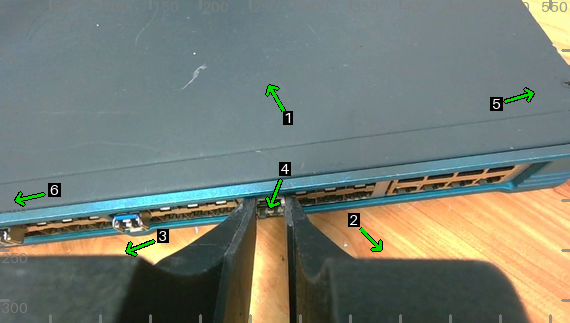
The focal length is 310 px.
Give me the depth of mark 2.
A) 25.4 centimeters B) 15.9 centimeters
B)
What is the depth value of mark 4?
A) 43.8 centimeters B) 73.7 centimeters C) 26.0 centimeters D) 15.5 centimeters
D)
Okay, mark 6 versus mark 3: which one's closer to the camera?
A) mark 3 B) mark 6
B)
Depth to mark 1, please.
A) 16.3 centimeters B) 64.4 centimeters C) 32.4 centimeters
A)
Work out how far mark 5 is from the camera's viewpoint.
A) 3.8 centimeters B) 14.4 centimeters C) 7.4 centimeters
B)
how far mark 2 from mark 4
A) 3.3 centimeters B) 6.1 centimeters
B)
